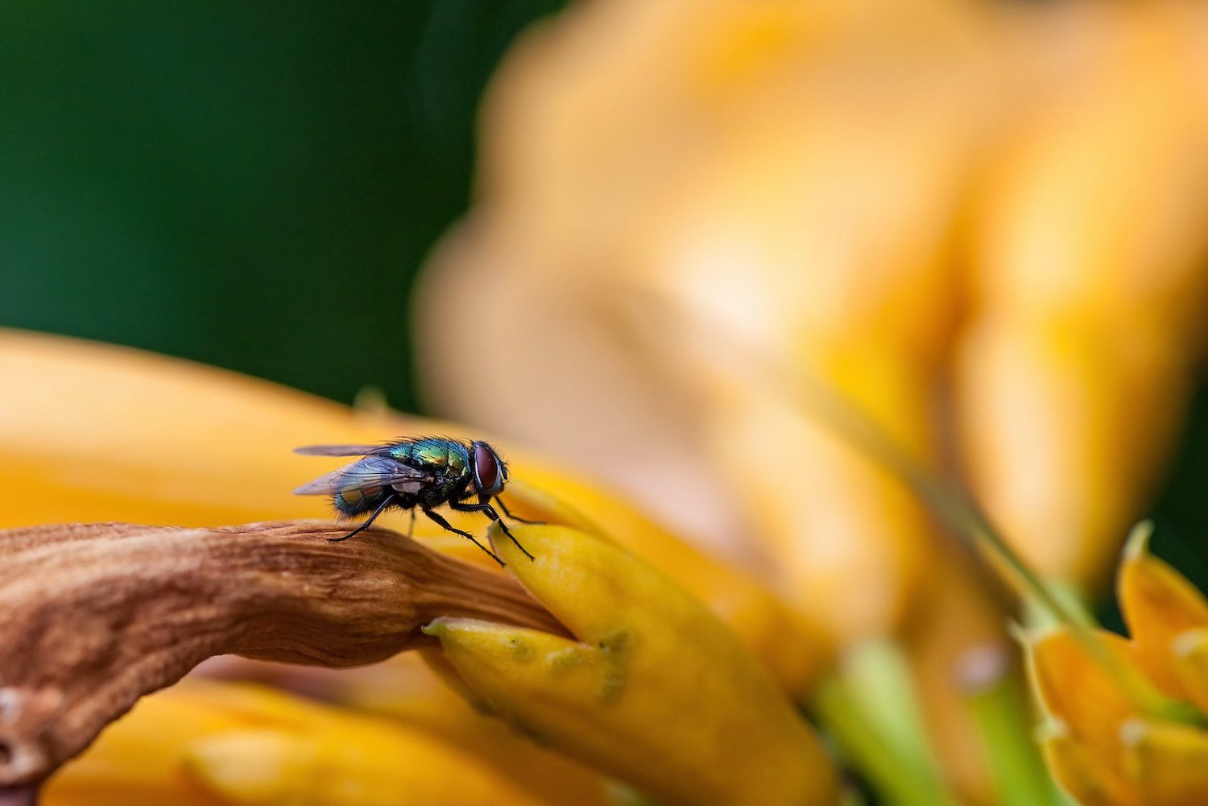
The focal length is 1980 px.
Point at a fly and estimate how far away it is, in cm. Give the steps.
Pixel: (415, 482)
Endpoints: (299, 487), (533, 521)
Span in the image = sqrt((533 - 299)^2 + (521 - 487)^2) = 236 px
Actual span ≈ 1.1 cm
Distance from the camera = focal length * actual span / span in the image = 1980 * 1.1 / 236 = 9.2 cm
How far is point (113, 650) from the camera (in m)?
0.075
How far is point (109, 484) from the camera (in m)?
0.096
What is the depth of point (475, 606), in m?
0.084
